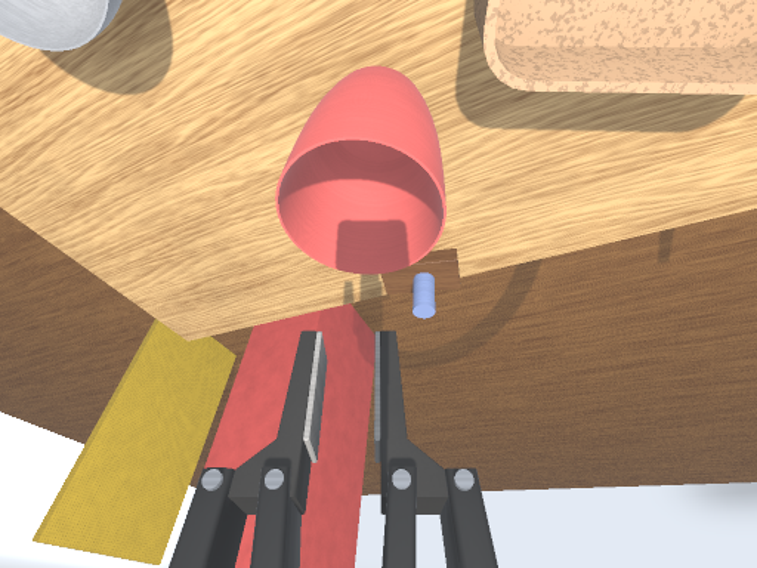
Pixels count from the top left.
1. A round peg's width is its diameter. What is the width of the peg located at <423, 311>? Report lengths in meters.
~0.018 meters
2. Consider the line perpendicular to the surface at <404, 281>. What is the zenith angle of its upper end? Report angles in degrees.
~0 deg
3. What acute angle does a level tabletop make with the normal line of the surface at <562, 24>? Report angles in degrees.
~90 deg
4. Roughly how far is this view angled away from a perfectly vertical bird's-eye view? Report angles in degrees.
~49 deg
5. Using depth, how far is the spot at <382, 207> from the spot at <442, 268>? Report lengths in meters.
~0.101 meters
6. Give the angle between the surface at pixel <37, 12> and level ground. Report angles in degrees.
~69 deg
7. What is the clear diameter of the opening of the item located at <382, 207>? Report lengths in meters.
~0.076 meters
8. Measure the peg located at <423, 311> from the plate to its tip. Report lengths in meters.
~0.035 meters
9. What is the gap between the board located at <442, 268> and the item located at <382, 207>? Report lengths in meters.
~0.086 meters
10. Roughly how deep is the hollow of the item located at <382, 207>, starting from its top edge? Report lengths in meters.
~0.095 meters
